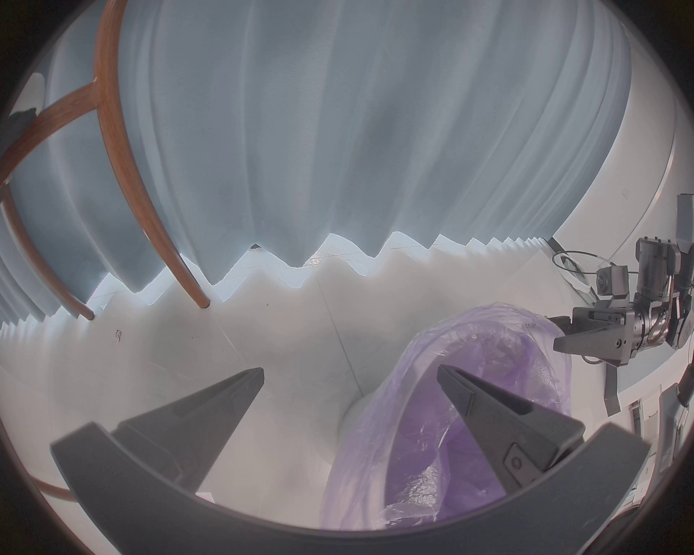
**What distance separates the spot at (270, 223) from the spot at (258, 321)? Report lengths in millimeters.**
~194 millimeters

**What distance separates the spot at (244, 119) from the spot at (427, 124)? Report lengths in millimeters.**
~302 millimeters

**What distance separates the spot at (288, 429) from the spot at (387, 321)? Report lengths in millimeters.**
~290 millimeters

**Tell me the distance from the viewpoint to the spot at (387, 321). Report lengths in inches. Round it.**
~16 inches

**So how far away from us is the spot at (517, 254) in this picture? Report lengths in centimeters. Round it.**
~79 centimeters

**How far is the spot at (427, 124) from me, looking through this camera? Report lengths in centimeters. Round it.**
~25 centimeters

